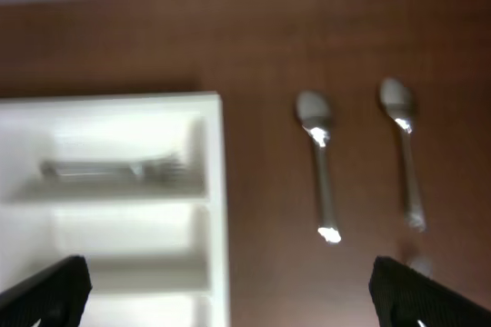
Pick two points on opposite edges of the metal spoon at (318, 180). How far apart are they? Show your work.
Actual span ≈ 18.5 cm
Edges: (312, 92), (323, 236)
Span in the image = sqrt((323 - 312)^2 + (236 - 92)^2) = 144 px
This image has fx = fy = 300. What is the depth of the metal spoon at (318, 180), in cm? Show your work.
Distance from the camera = focal length * actual span / span in the image = 300 * 18.5 / 144 = 38.5 cm
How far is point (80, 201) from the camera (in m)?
0.336
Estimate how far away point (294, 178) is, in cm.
37.6
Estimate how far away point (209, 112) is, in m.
0.332
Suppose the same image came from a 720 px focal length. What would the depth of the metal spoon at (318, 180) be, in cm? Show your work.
Distance from the camera = focal length * actual span / span in the image = 720 * 18.5 / 144 = 92.5 cm
